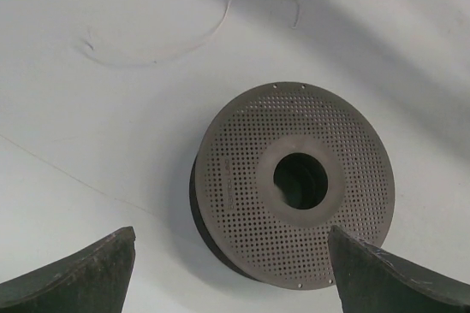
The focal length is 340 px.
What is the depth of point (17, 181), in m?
0.321
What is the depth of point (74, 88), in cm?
34.9
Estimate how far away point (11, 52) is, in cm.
34.2
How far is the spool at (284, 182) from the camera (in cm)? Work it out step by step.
Real size ≈ 19.8 cm
Edge pixels: (198, 154), (391, 218)
Size in pixels = √((391 − 198)² + (218 − 154)²) = 203 px
Distance from the camera = focal length × real size / size in pixels = 340 × 19.8 / 203 = 33.2 cm
